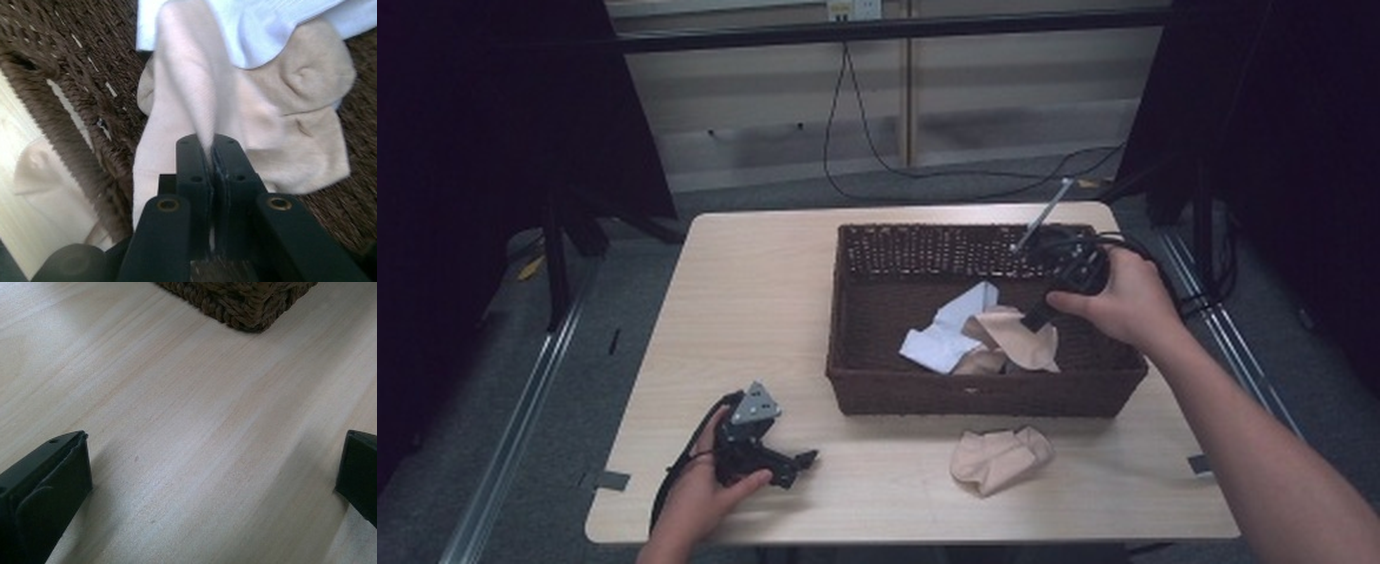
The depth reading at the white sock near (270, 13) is 8.2 inches.
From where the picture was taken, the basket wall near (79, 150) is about 6.0 inches away.
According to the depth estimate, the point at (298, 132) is 8.3 inches from the camera.
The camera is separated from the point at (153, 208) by 2.8 inches.
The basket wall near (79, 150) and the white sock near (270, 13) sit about 6.4 inches from each other.
